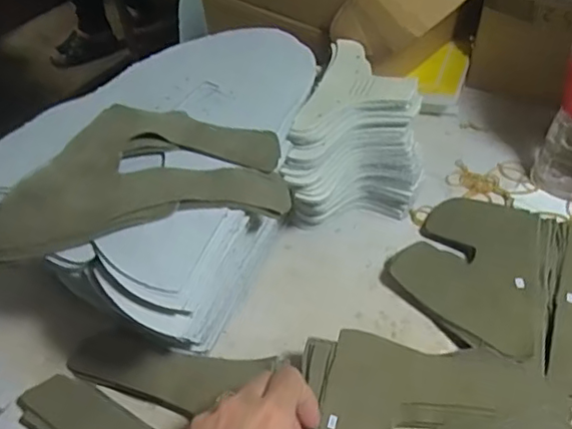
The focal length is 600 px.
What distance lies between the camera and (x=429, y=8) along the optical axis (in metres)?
0.520

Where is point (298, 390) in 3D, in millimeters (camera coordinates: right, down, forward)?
(7, 100, 339)

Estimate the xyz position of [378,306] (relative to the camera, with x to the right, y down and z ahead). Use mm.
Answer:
(70, 69, 453)

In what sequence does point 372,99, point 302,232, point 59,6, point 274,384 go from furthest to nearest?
point 59,6
point 302,232
point 372,99
point 274,384

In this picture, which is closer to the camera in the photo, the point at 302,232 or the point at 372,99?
the point at 372,99

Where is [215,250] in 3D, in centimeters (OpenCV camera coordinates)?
(-4.3, 2.2, 36.8)

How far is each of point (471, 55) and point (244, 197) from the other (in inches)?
14.15

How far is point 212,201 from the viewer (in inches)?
14.91

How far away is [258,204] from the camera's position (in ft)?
1.269

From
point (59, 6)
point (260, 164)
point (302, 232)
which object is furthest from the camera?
point (59, 6)

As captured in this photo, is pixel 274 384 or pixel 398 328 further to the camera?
pixel 398 328

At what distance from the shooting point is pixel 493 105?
0.638 meters

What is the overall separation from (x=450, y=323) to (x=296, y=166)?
0.513ft

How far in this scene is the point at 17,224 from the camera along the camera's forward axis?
368 millimetres

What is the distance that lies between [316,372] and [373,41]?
0.913ft

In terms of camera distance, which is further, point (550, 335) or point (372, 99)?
point (372, 99)

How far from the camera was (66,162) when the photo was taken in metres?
0.408

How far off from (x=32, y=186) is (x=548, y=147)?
411mm

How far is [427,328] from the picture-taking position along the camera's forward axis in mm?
436

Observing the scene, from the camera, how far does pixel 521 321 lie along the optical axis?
41.6 centimetres

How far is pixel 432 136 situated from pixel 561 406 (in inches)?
11.52

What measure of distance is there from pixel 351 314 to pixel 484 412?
0.119 m

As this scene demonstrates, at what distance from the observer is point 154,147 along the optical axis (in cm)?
41.6
